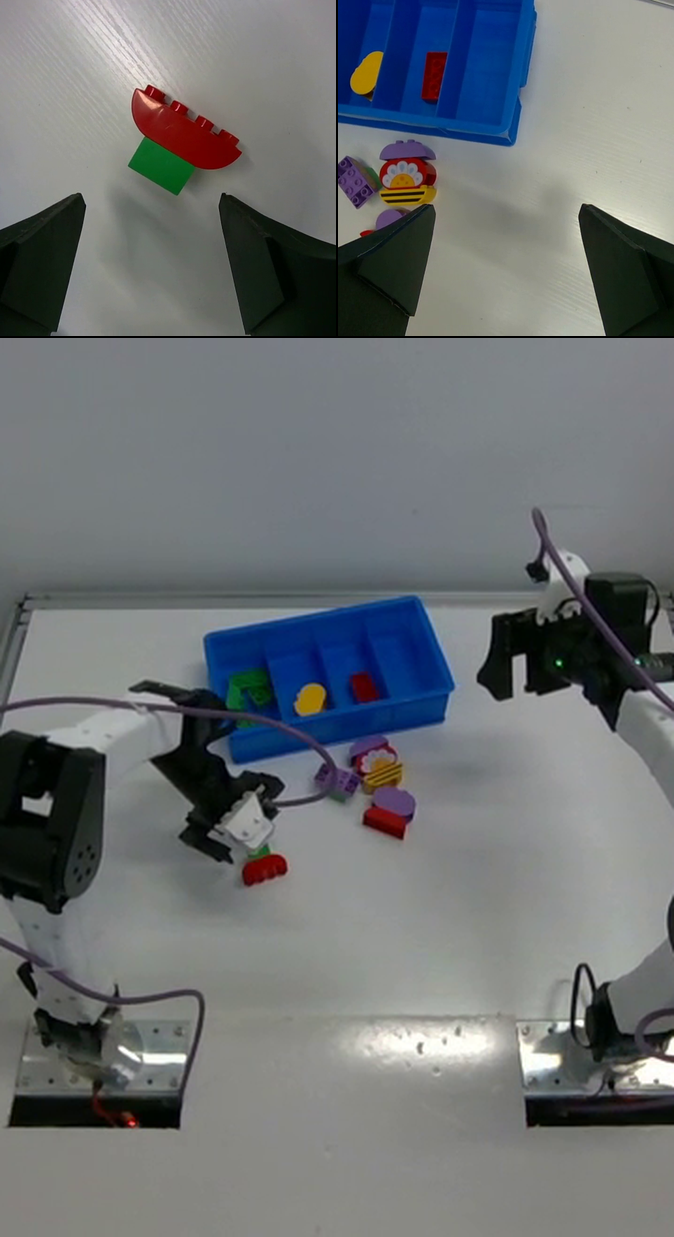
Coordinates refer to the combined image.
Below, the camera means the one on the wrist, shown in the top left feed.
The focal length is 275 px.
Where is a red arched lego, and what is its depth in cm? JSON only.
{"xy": [182, 133], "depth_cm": 14.3}
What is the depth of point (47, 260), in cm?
10.4
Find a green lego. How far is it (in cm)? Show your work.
Pixel: (162, 165)
Edge pixels: (136, 151), (186, 181)
Size in pixels = sqrt((186 - 136)^2 + (181 - 151)^2) = 58 px
Physical size: about 3.1 cm
Depth = focal length * physical size / size in pixels = 275 * 3.1 / 58 = 14.7 cm
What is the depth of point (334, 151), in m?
0.165
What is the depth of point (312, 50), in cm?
15.4
